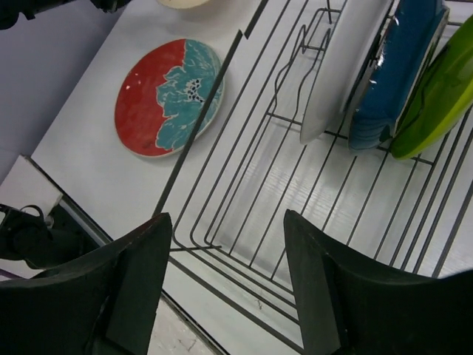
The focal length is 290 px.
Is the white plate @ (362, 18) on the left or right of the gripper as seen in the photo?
I'd say right.
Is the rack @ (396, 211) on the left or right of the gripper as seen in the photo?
I'd say right.
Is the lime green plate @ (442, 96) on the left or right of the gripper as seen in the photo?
I'd say right.
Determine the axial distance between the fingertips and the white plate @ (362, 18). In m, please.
Approx. 0.14m.
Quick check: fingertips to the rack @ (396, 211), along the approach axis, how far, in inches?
4in ahead.
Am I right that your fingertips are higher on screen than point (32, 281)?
Yes.
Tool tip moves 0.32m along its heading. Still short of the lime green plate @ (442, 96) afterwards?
no
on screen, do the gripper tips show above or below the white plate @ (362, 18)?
The gripper tips appear below the white plate @ (362, 18) in the picture.
